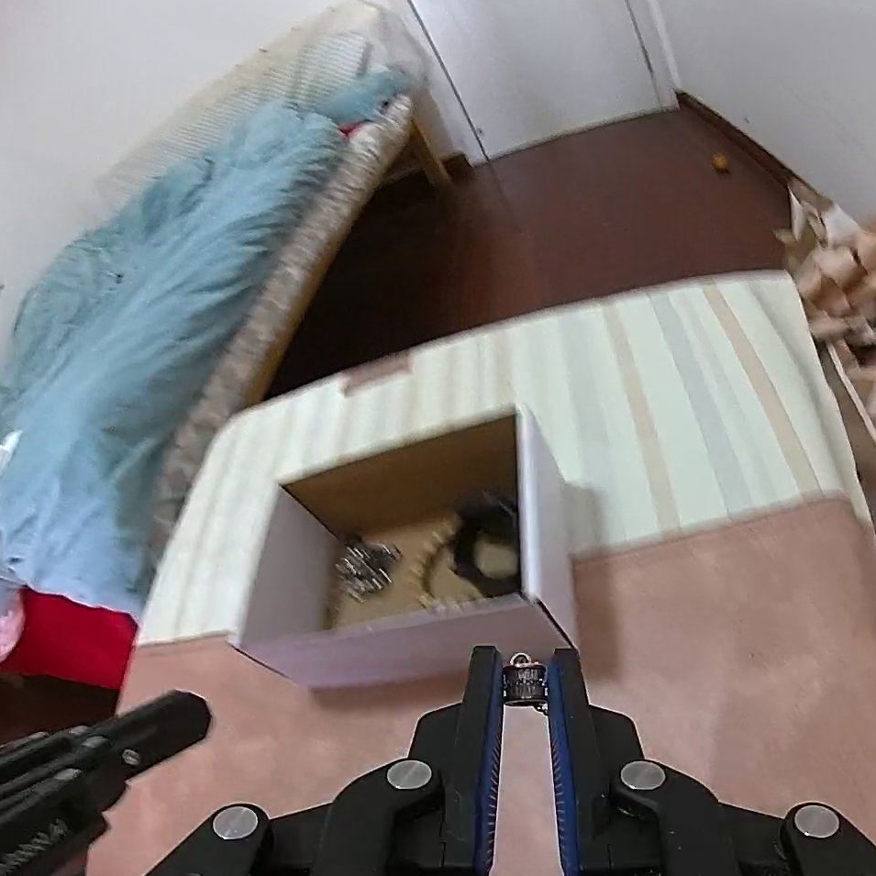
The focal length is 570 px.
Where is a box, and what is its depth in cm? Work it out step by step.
Position in the image: (402, 486)
Edge pixels: (383, 451), (418, 677)
Size in the image = sqrt((418 - 383)^2 + (677 - 451)^2) = 229 px
True size ≈ 13.6 cm
Depth = focal length * true size / size in the image = 570 * 13.6 / 229 = 33.9 cm
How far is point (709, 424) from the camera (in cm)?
34.5
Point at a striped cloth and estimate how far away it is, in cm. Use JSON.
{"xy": [682, 407], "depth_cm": 36.0}
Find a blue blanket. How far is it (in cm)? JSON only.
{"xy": [122, 333], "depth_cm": 57.8}
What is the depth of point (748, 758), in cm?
23.1
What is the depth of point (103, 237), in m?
1.494
